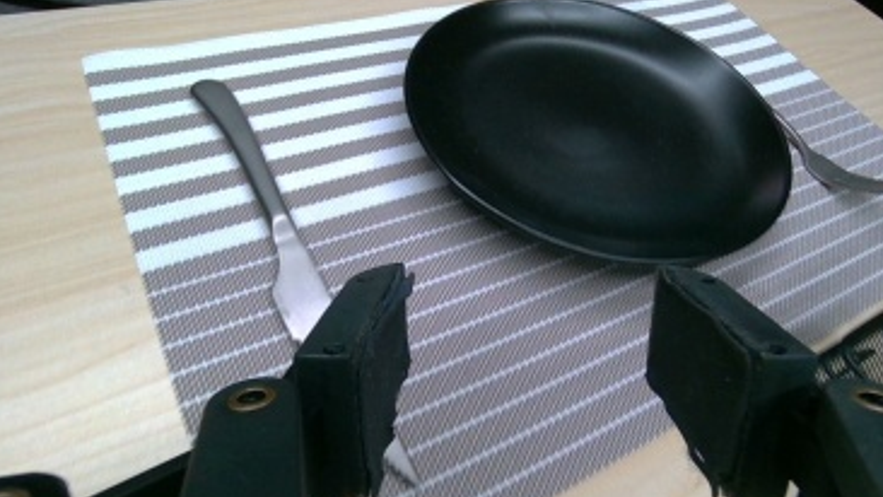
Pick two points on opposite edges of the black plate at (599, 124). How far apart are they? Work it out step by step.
True span ≈ 20.5 cm
Edges: (406, 74), (789, 183)
Apparent span = √((789 − 406)² + (183 − 74)²) = 398 px
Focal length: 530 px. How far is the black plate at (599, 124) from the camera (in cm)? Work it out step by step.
Depth = focal length × true span ÷ apparent span = 530 × 20.5 ÷ 398 = 27.3 cm
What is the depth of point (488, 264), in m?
0.242
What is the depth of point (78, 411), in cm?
18.1
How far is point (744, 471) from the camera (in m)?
0.075
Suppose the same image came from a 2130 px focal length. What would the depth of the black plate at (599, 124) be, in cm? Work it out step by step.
Depth = focal length × true span ÷ apparent span = 2130 × 20.5 ÷ 398 = 109.7 cm
